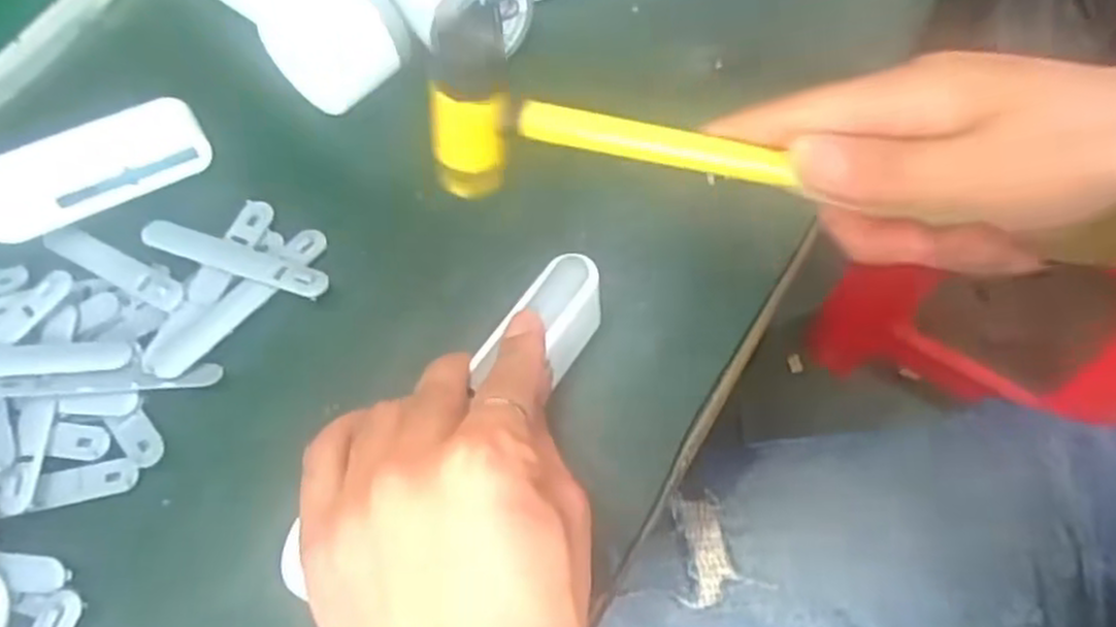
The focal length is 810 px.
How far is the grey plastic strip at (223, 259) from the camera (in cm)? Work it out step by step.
Opposite edges: (142, 230), (328, 286)
Physical size ≈ 9.1 cm
Apparent size = √((328 - 142)² + (286 - 230)²) = 194 px
Depth = focal length · physical size / apparent size = 810 · 9.1 / 194 = 38.0 cm
